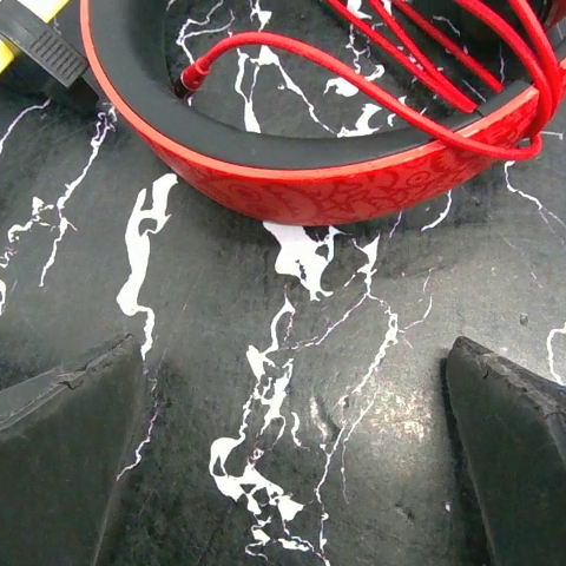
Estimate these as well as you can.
Moving straight along its axis, the tool tip reaches the level of the red headphones after 0.025m.
